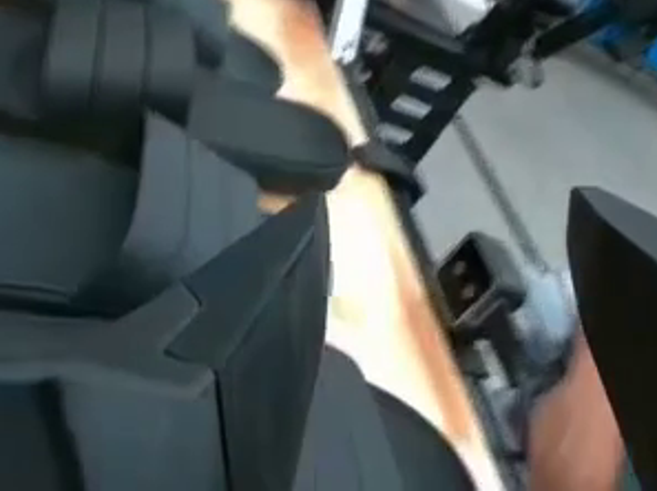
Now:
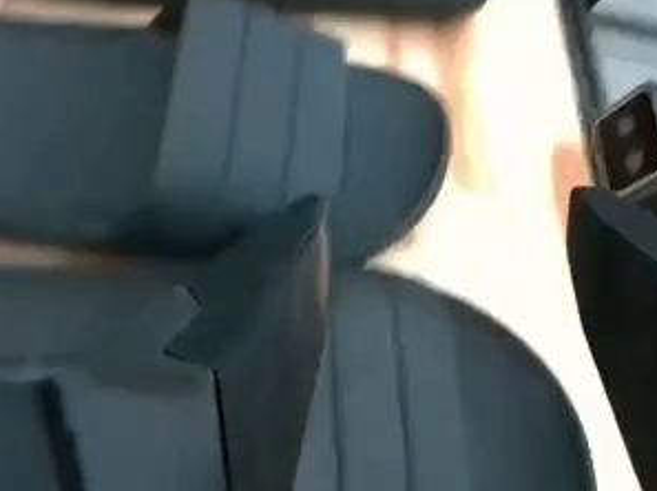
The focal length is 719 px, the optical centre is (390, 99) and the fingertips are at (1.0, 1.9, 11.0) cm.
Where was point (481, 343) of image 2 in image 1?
[398, 419]
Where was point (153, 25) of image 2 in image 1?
[101, 156]
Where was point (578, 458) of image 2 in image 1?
out of view
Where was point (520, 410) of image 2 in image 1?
[436, 471]
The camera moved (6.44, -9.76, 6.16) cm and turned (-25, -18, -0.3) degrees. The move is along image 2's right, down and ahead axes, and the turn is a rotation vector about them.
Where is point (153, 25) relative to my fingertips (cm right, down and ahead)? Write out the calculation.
Match in image 1: (101, 156)
Lens distortion: small
Corrected for the turn = (101, 156) rotated by (25, 18, 0.3) degrees = (335, -165)
Parallax in y = -165 - 25 = -190 px
Pixels from centre = -165 - 99 = -264 px
Depth = (focal length · move down - pixels from centre · move ahead) / parallax = (719 · (-9.76) - (-264) · 6.16) / (-190) = (-7017.44 - (-1626.24)) / (-190) = -5391.2 / (-190) = 28.4 cm
Right of the camera = (x - centre x) · depth / focal length = (153 - 390) · 28.4 / 719 = -9.4 cm
Down from the camera = (y - centre y) · depth / focal length = (25 - 99) · 28.4 / 719 = -2.9 cm
From the fingertips = (right, down, depth) - fingertips = (-9.4, -2.9, 28.4) - (1.0, 1.9, 11.0) = (-10.4, -4.8, 17.4) cm
Between the fingers? no
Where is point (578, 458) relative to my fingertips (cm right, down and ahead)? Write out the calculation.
Match in image 1: out of view, so can't triangulate
Depth by eye ≈ 24.0 cm
Right of the camera = (x - centre x) · depth / focal length = (578 - 390) · 24.0 / 719 = 6.3 cm
Down from the camera = (y - centre y) · depth / focal length = (458 - 99) · 24.0 / 719 = 12.0 cm
From the fingertips = (right, down, depth) - fingertips = (6.3, 12.0, 24.0) - (1.0, 1.9, 11.0) = (5.3, 10.1, 13.0) cm
Between the fingers? no
